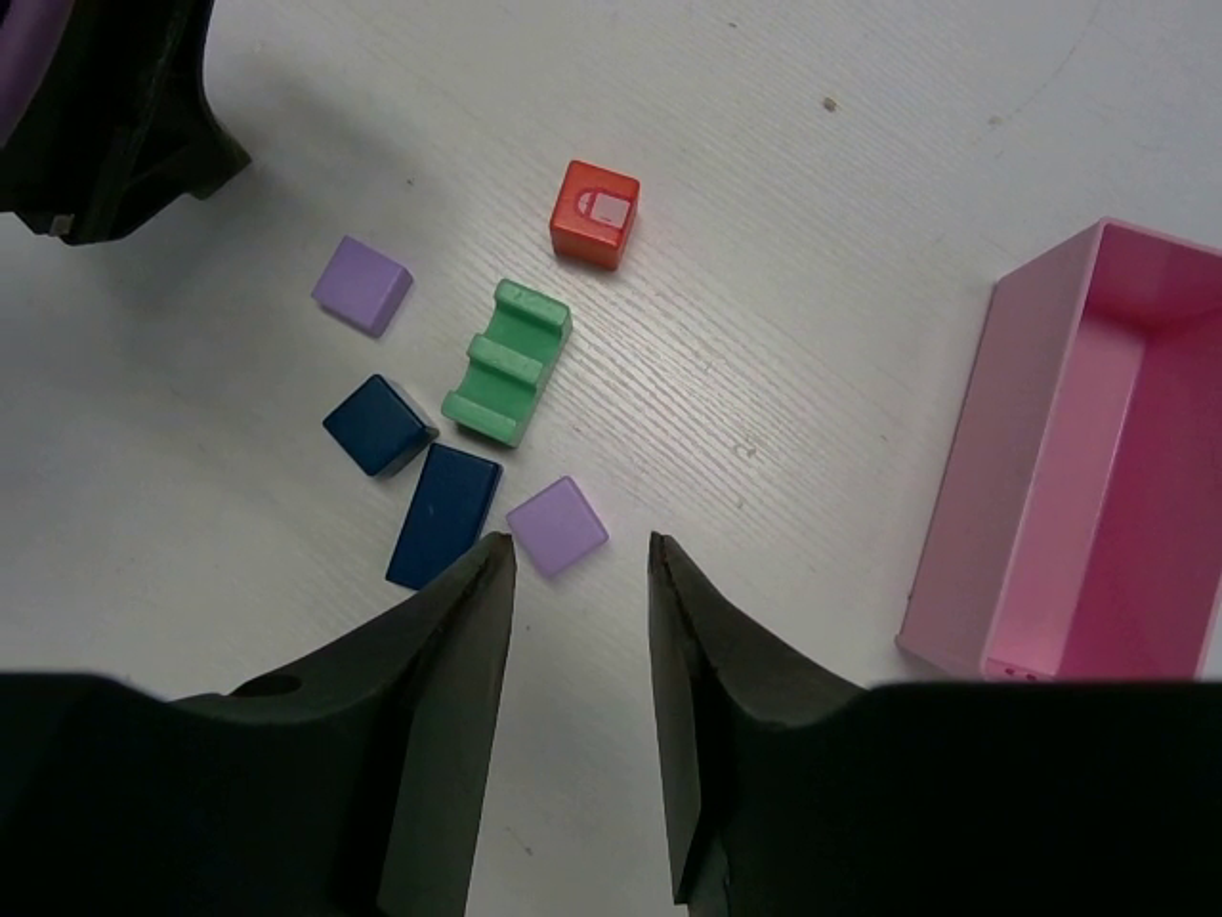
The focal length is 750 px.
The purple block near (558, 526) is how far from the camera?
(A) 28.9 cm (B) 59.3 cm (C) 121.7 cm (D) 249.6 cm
A
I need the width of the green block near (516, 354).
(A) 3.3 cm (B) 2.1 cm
A
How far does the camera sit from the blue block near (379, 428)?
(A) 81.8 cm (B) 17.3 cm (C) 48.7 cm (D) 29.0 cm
D
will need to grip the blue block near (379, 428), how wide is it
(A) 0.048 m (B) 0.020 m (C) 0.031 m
C
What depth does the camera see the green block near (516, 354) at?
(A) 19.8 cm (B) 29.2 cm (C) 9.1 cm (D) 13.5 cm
B
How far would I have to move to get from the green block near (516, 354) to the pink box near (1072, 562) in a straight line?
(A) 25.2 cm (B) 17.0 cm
A
